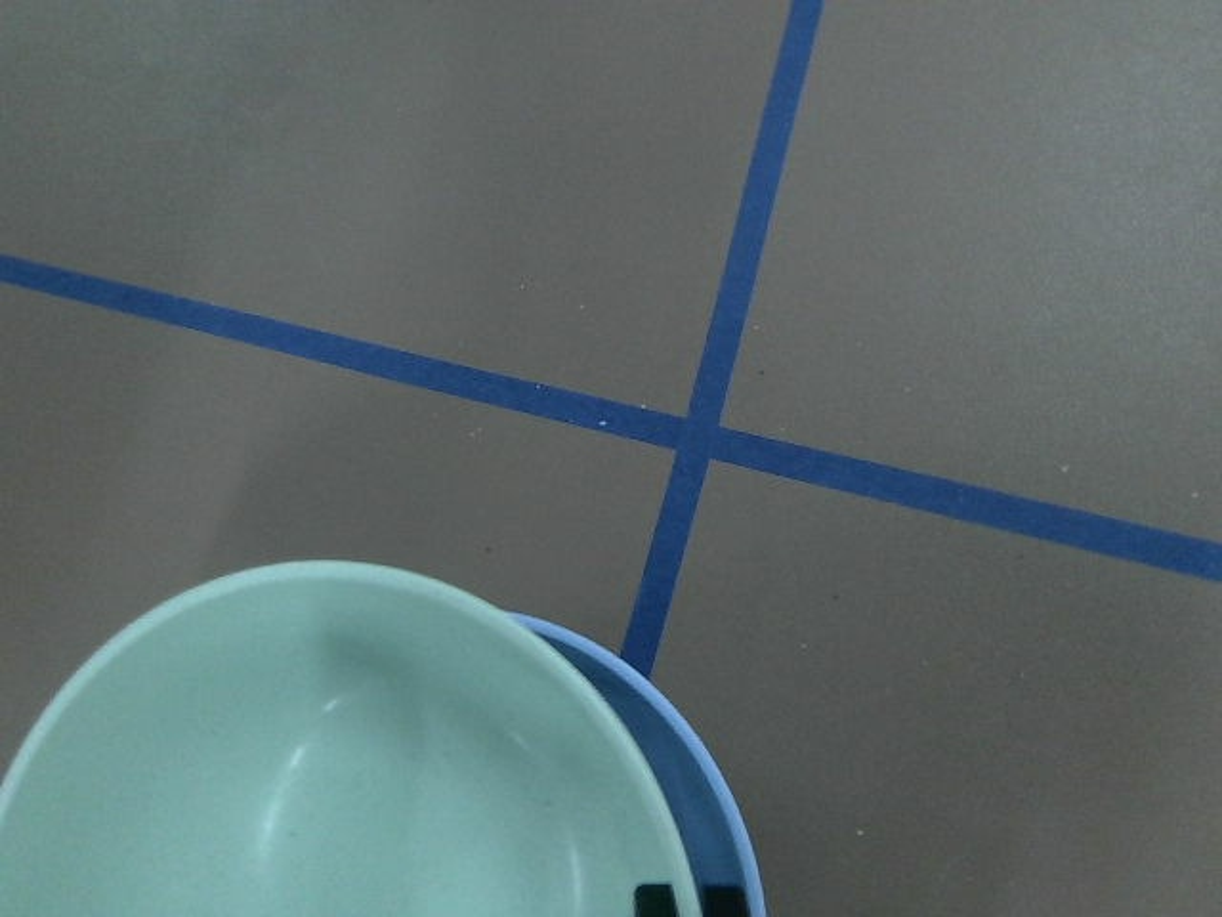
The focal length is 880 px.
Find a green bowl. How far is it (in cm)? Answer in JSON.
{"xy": [319, 736], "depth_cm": 20.5}
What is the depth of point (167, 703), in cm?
19.4
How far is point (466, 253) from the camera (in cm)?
28.5
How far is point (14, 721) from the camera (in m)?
0.281
